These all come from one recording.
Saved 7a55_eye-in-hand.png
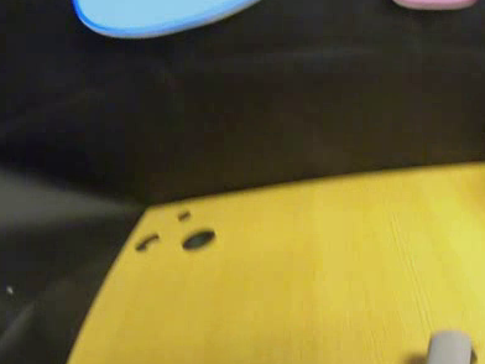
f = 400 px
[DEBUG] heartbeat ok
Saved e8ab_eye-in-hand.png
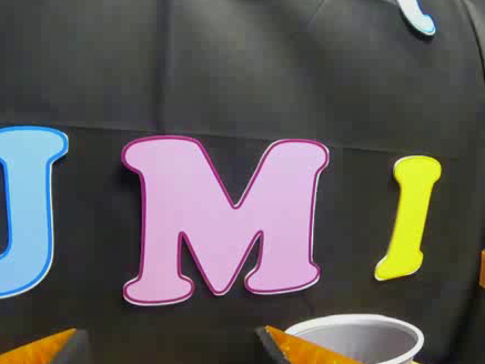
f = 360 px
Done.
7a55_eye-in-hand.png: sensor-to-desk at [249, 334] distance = 0.321 metres
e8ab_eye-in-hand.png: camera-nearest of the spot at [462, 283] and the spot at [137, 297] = the spot at [137, 297]
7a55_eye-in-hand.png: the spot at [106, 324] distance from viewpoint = 0.395 metres
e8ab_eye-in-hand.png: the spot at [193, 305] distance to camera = 0.395 metres
